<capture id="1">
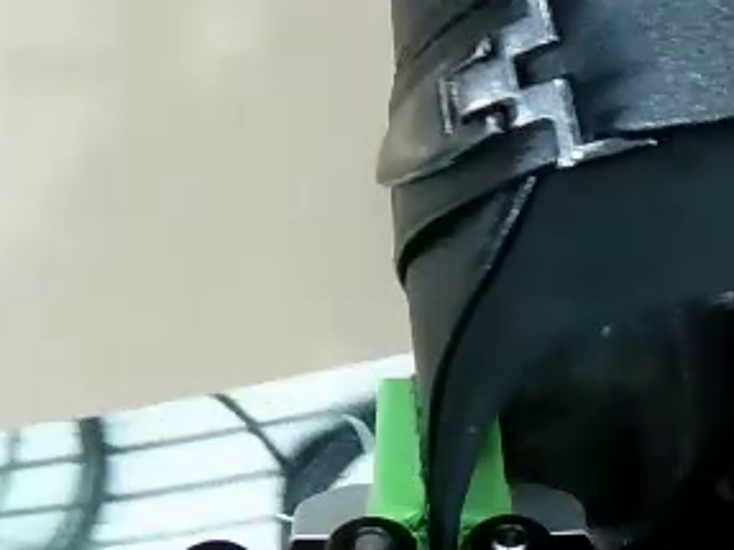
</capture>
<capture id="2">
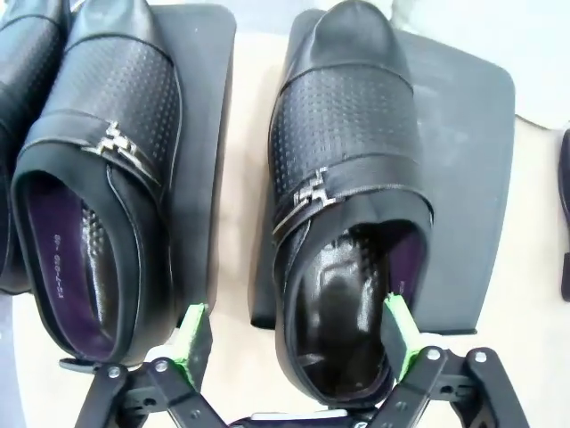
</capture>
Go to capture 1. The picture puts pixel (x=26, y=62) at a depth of 28.0 cm.
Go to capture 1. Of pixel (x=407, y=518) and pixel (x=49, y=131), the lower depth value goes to pixel (x=407, y=518).
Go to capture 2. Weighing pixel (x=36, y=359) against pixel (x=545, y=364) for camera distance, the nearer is pixel (x=36, y=359).
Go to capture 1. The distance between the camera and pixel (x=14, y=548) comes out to 49.7 cm.
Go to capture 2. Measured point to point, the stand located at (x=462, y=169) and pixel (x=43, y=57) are 33.7 cm apart.
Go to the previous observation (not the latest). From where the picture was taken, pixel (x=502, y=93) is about 9.4 cm away.
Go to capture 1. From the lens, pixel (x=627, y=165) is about 8.9 cm away.
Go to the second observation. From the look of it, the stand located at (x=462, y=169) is 24.0 cm from the camera.
